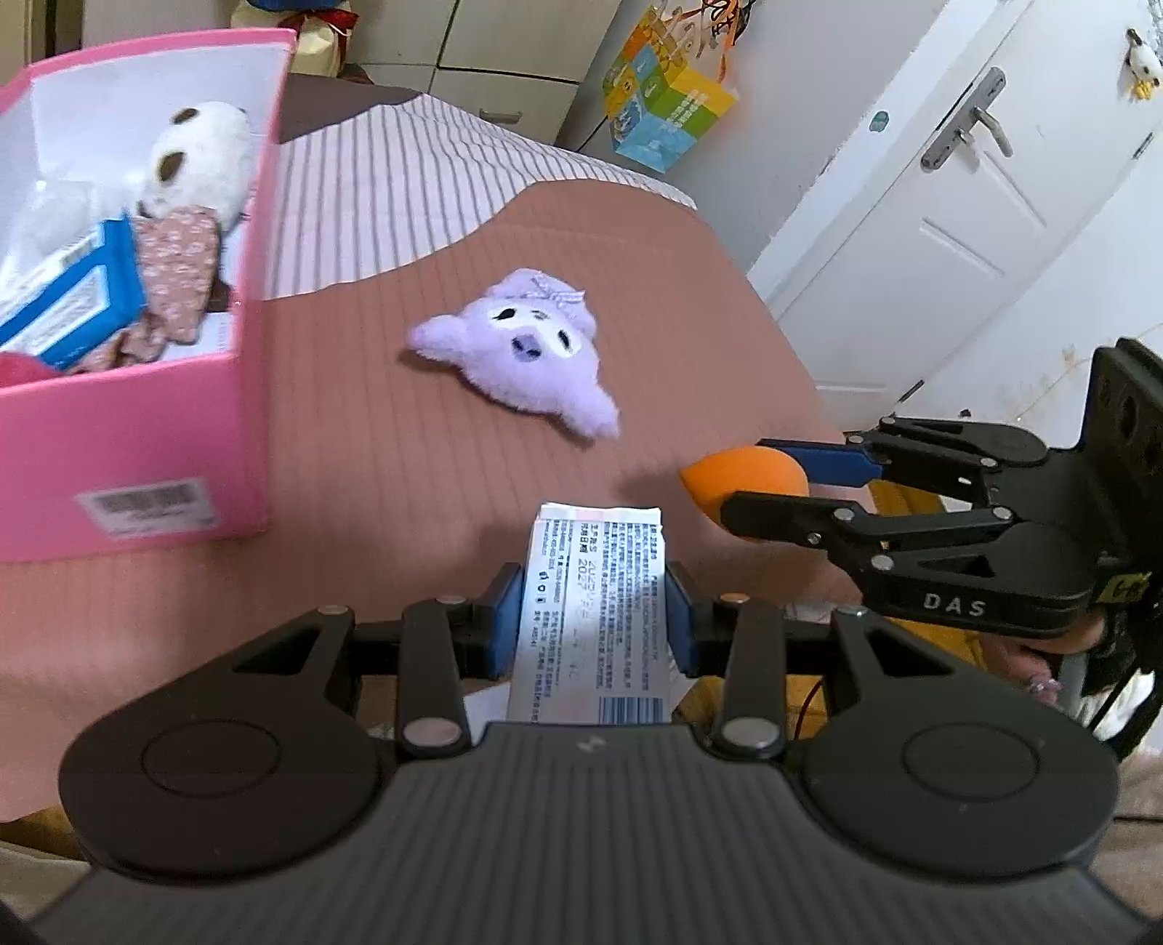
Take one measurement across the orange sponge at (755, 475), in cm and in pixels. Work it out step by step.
Actual size ≈ 4.6 cm
Edges: (693, 497), (796, 462)
Apparent size = sqrt((796 - 693)^2 + (497 - 462)^2) = 109 px
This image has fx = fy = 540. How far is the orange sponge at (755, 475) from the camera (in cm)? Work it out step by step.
Depth = focal length * actual size / apparent size = 540 * 4.6 / 109 = 22.8 cm
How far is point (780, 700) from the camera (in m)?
0.065
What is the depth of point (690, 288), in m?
0.422
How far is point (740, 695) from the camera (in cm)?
6.7
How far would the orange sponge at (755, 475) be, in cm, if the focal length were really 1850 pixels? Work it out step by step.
Depth = focal length * actual size / apparent size = 1850 * 4.6 / 109 = 78.1 cm
